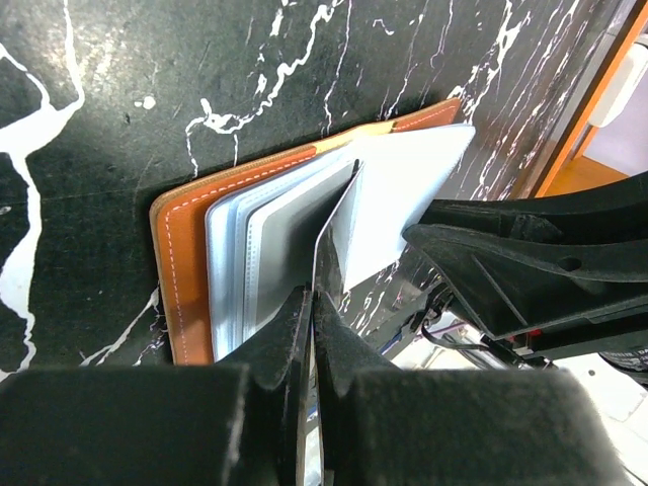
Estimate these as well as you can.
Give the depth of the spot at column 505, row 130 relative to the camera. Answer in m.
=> 0.309 metres
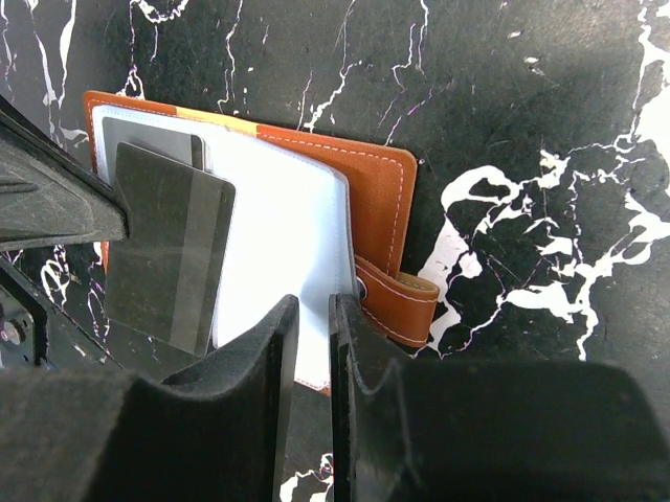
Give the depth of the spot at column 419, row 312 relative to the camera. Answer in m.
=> 0.137 metres
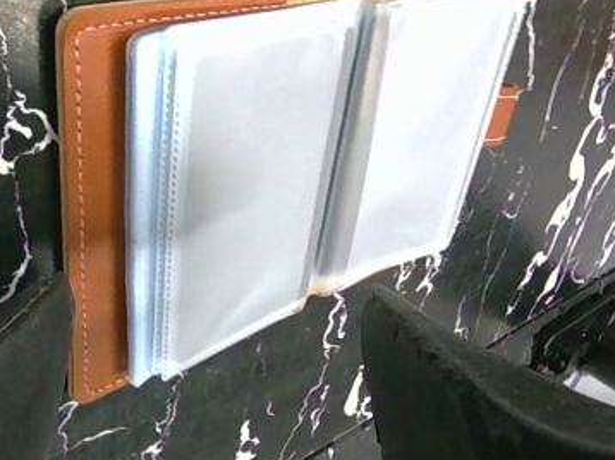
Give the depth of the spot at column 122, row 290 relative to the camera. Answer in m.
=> 0.161 metres
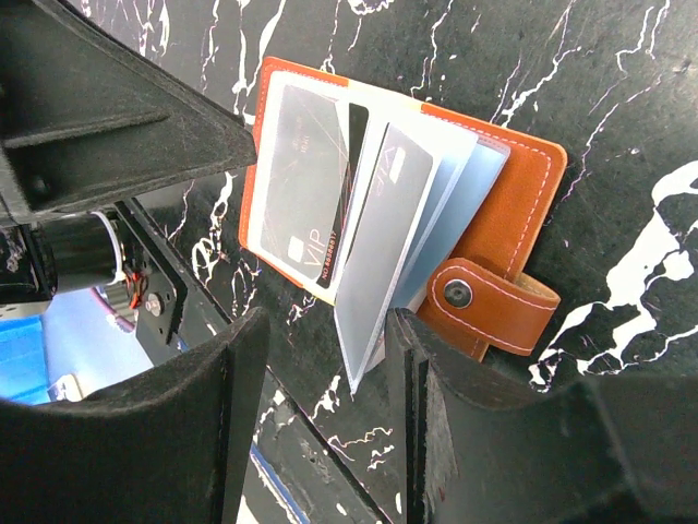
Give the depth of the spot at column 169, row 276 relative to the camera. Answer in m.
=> 0.329 metres
